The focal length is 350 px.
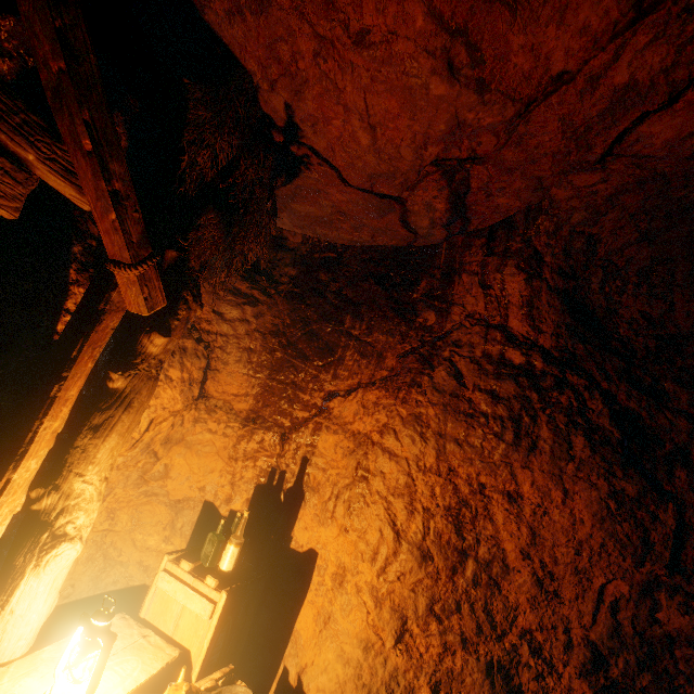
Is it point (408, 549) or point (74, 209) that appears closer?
point (74, 209)

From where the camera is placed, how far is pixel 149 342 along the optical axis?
92.2 inches

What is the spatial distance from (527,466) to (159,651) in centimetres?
302

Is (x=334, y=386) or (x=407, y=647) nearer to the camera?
(x=407, y=647)

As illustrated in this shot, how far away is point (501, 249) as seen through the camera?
3020 millimetres

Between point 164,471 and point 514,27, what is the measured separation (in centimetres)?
442

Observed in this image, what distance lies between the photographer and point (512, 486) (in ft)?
9.53

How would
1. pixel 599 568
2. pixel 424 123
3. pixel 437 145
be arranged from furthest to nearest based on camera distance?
pixel 599 568
pixel 437 145
pixel 424 123

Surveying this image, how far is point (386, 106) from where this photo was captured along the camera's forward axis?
7.59 feet

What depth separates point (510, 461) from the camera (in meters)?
2.94

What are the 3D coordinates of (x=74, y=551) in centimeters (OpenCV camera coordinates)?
(-163, 122, 207)

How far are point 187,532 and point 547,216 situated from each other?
4554 mm

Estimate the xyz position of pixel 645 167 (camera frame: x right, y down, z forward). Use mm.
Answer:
(1880, -1129, 2184)

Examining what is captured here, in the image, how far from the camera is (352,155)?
2.84 meters

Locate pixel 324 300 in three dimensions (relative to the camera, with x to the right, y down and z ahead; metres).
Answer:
(-0.27, -0.55, 4.15)

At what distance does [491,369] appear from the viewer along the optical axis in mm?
3102

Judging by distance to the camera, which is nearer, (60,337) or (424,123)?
(60,337)

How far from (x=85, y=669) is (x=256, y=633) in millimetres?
1698

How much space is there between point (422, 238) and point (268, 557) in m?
3.60

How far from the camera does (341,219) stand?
151 inches

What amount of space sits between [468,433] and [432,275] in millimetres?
1672

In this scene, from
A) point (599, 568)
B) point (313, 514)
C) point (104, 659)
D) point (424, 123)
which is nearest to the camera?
point (104, 659)

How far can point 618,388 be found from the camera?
9.43ft
